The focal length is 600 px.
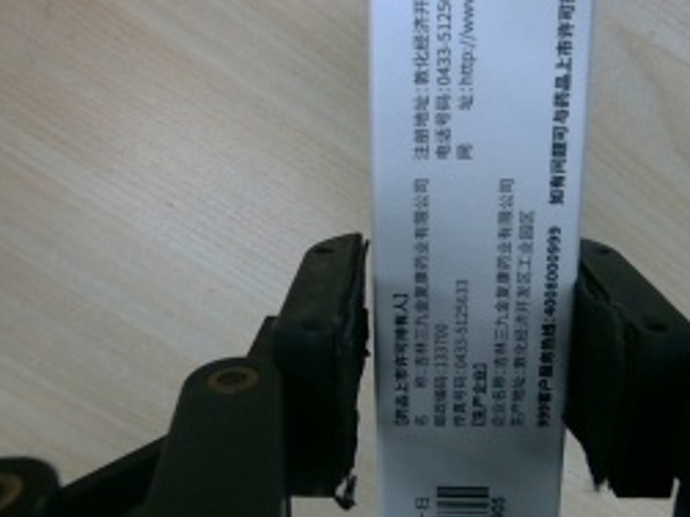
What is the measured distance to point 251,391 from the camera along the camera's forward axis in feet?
0.233

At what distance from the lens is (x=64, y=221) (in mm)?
185

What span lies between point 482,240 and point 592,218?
0.112m

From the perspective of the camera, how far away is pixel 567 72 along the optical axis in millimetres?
66

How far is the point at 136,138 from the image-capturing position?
17.6 cm

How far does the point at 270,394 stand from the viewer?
0.070 metres

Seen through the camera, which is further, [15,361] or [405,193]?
[15,361]

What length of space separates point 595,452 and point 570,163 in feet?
0.128

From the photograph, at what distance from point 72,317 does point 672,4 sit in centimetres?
19.7

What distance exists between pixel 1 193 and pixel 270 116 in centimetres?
8.3

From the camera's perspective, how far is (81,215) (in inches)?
7.24

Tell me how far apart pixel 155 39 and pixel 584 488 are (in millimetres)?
191

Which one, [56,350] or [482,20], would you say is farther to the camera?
[56,350]

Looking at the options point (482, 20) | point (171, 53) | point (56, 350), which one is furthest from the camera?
point (56, 350)

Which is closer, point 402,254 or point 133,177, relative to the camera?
point 402,254

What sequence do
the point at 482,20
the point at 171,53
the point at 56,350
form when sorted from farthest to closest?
1. the point at 56,350
2. the point at 171,53
3. the point at 482,20

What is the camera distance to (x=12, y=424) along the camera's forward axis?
206 millimetres

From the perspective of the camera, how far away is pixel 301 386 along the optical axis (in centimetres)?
7.6

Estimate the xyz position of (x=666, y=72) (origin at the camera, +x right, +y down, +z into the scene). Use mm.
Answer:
(90, -52, 157)

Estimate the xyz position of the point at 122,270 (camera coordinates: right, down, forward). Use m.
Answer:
(-0.066, 0.004, 0.188)

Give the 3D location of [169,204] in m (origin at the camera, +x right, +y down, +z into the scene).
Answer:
(-0.051, -0.016, 0.181)

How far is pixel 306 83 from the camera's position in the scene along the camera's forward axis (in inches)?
6.58

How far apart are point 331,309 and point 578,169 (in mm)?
36
